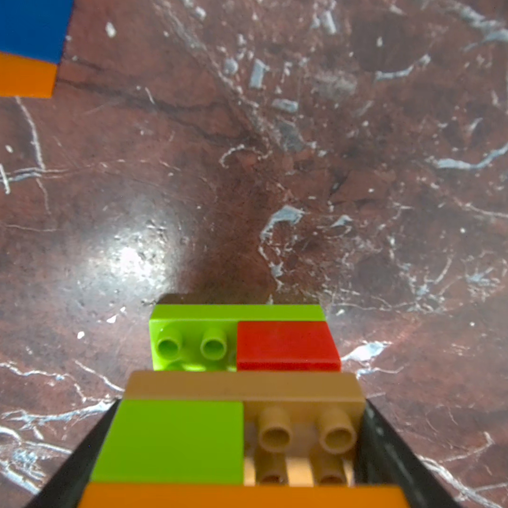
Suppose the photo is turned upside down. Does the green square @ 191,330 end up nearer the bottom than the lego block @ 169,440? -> Yes
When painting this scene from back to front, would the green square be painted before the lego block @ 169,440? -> Yes
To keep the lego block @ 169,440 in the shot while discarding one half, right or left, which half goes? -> Right
